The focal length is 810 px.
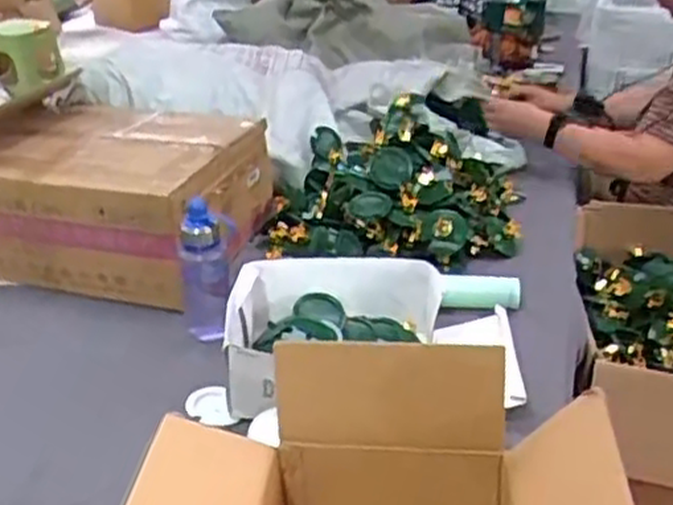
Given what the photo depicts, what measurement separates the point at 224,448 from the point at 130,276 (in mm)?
589

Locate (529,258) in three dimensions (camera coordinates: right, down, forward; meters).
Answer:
(0.325, 0.010, 1.384)

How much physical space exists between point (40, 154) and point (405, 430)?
90.5 cm

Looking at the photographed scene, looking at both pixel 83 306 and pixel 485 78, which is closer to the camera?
pixel 83 306

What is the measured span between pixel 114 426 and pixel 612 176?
102.9 centimetres

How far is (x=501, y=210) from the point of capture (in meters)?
1.406

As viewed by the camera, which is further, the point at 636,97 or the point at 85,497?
the point at 636,97

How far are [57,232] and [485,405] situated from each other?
0.848 meters

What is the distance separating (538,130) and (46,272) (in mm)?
988

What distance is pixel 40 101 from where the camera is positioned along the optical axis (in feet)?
5.495

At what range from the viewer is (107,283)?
4.472 feet

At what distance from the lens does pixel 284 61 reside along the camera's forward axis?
1.830 m

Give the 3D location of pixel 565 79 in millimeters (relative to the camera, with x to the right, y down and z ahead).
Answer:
(523, -395, 1885)

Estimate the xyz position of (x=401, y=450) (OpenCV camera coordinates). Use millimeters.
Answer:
(67, 204, 841)

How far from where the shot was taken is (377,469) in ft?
2.813

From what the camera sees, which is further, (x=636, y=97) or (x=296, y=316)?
(x=636, y=97)

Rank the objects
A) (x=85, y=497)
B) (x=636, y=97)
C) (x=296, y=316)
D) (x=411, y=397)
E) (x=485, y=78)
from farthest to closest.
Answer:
(x=485, y=78) → (x=636, y=97) → (x=296, y=316) → (x=85, y=497) → (x=411, y=397)

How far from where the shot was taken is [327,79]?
1983 mm

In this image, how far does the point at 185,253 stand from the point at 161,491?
19.69 inches

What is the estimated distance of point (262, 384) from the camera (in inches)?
40.87

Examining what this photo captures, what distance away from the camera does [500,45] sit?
6.293ft

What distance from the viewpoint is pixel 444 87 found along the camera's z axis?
1797 mm

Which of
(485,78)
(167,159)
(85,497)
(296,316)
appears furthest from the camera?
(485,78)
